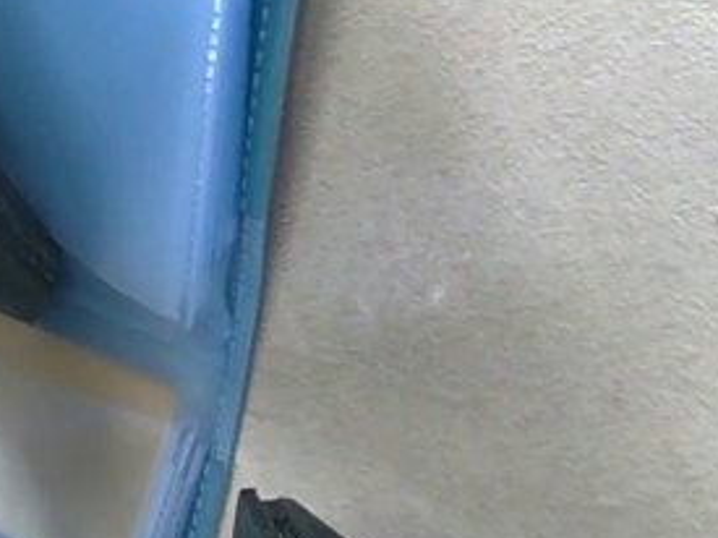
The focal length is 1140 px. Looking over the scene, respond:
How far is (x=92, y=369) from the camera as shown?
0.593 feet

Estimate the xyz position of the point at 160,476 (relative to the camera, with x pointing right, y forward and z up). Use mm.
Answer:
(-32, 178, -33)

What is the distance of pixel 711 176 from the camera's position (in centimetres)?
14.7

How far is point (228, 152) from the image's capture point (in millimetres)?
155

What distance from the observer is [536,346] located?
158mm

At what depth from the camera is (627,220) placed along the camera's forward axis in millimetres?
152

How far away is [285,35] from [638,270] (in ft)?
0.176

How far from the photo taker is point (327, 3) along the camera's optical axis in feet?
0.539

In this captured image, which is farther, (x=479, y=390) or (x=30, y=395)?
(x=30, y=395)

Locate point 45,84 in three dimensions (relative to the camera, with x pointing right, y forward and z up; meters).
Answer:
(-0.047, 0.165, 0.028)

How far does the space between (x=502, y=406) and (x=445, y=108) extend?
0.041 m

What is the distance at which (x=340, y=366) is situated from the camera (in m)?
0.171

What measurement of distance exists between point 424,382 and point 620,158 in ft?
0.132

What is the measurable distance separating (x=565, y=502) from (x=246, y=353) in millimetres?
49

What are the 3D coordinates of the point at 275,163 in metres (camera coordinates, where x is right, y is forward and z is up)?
(-0.013, 0.171, 0.016)

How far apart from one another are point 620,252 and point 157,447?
0.075m

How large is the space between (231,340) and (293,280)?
0.044 feet

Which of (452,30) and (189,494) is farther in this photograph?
(189,494)

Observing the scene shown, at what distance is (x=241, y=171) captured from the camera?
15.8 centimetres

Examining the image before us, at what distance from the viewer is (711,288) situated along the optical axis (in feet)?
0.489
